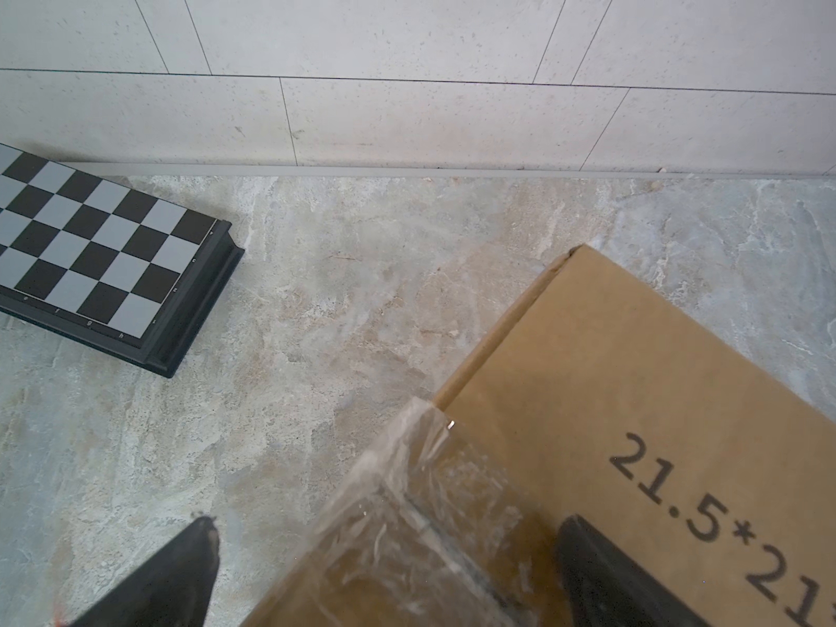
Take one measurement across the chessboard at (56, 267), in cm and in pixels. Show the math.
True size ≈ 13.0 cm
Endpoints: (35, 323), (93, 175)
Size in the image = √((93 − 35)² + (323 − 175)²) = 159 px
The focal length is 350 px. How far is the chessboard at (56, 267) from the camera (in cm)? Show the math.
Depth = focal length × true size / size in the image = 350 × 13.0 / 159 = 28.6 cm
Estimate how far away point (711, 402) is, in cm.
10.5
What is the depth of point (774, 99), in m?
0.350
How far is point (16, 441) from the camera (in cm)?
26.0
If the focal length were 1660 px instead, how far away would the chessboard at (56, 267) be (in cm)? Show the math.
Depth = focal length × true size / size in the image = 1660 × 13.0 / 159 = 135.7 cm
